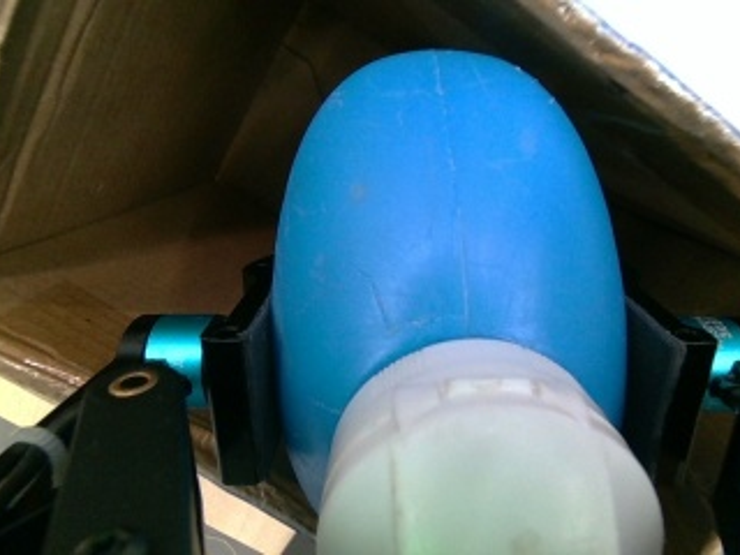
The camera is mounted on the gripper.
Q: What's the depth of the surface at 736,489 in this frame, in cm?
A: Roughly 6.8 centimeters.
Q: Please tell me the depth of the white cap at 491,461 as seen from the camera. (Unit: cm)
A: Roughly 5.1 centimeters.
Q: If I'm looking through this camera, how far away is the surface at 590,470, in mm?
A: Roughly 50 millimeters.
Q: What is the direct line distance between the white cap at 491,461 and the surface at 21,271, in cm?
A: Roughly 11.0 centimeters.
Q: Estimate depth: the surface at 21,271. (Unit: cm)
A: Roughly 11.3 centimeters.
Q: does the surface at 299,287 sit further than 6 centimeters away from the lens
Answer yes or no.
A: Yes.
